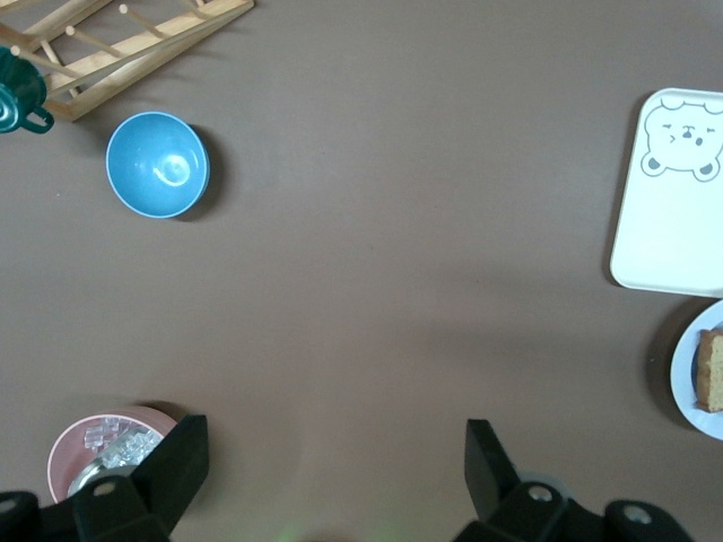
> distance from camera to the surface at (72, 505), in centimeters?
10.3 cm.
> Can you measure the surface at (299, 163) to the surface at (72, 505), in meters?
0.543 m.
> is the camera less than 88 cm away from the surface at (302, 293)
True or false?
True.
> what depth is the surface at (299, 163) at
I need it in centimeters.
60.3 cm.
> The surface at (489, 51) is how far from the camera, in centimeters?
57.2 cm.
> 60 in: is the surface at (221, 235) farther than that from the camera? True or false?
False.
